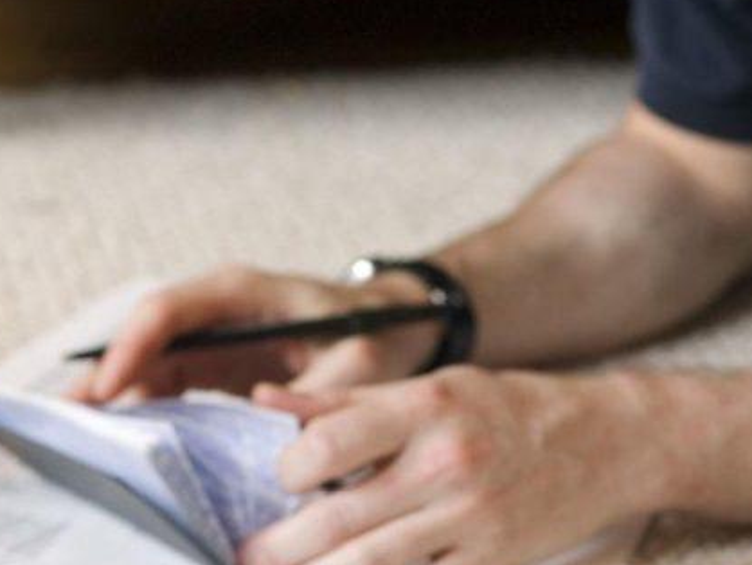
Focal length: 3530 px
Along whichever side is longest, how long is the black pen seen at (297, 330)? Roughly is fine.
13 cm

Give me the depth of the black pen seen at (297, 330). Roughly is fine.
121 cm

